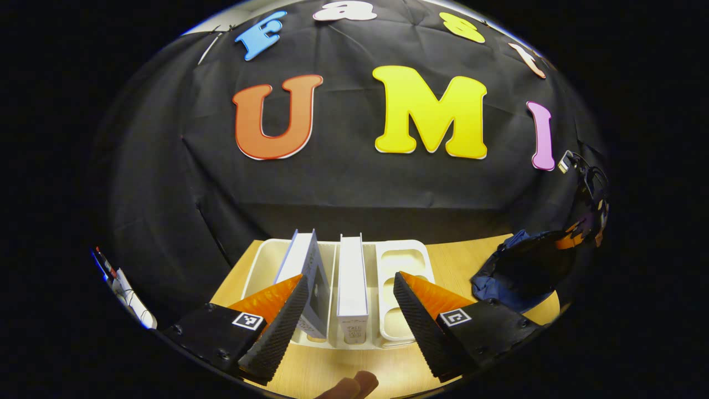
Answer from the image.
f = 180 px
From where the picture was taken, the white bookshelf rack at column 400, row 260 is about 27.6 cm away.
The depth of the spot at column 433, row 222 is 48.3 cm.
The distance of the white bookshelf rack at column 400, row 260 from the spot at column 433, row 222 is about 26.6 cm.
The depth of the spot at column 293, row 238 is 24.6 cm.
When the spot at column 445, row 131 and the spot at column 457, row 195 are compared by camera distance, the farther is the spot at column 457, row 195.
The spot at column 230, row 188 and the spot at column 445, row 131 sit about 65.7 cm from each other.
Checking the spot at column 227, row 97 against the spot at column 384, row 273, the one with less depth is the spot at column 384, row 273.
